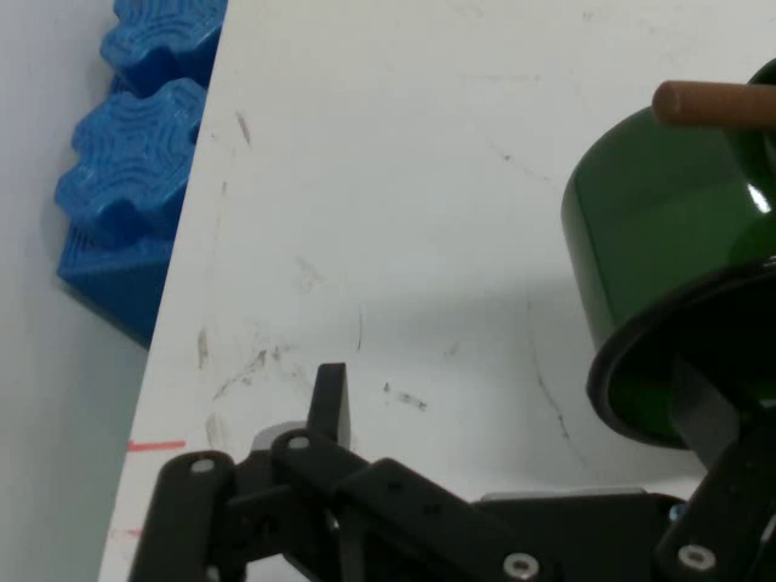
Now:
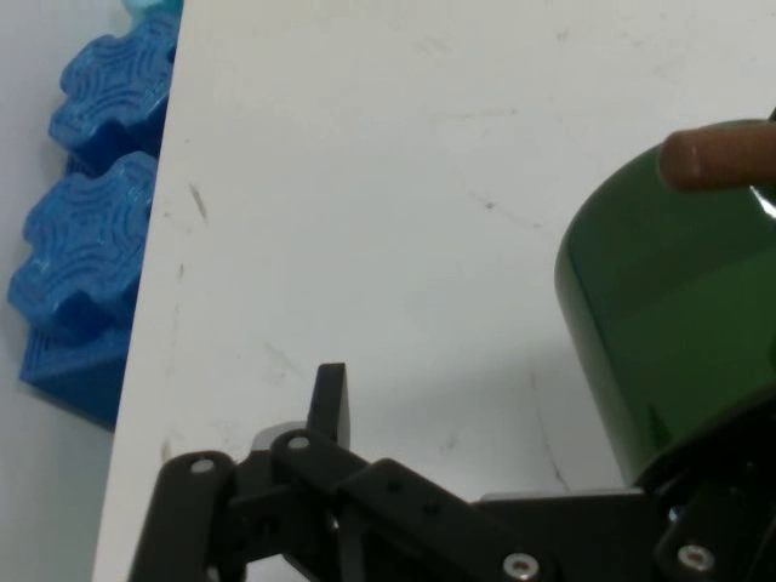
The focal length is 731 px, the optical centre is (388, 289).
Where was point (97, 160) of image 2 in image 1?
[144, 82]
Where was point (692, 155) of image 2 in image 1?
[676, 98]
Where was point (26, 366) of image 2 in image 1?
[63, 263]
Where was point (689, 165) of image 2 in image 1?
[672, 104]
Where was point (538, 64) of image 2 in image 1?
[564, 39]
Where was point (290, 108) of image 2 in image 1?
[334, 53]
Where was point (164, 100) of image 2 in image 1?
[214, 33]
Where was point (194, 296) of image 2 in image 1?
[235, 211]
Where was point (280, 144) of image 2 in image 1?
[323, 85]
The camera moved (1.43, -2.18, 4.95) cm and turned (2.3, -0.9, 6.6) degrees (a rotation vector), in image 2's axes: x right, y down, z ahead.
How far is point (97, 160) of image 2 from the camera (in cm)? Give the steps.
Same point in image 1: (144, 82)
Lens distortion: small
Without the rotation = (144, 82) rotated by (-2.3, 0.9, -6.6) degrees = (139, 142)
Parallax in x = 139 - 97 = 42 px
Pixels from centre = 139 - 388 = -249 px
Depth = (focal length * move right - pixels from centre * move ahead) / parallax = (731 * 1.43 - (-249) * 4.95) / 42 = (1045.33 - (-1232.55)) / 42 = 2277.88 / 42 = 54.2 cm
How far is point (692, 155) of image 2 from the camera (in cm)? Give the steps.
Same point in image 1: (676, 98)
Lens distortion: small
Without the rotation = (676, 98) rotated by (-2.3, 0.9, -6.6) degrees = (664, 96)
Parallax in y = 96 - 155 = -59 px
Pixels from centre = 96 - 289 = -193 px
Depth = (focal length * move down - pixels from centre * move ahead) / parallax = (731 * (-2.18) - (-193) * 4.95) / (-59) = (-1593.58 - (-955.35)) / (-59) = -638.23 / (-59) = 10.8 cm
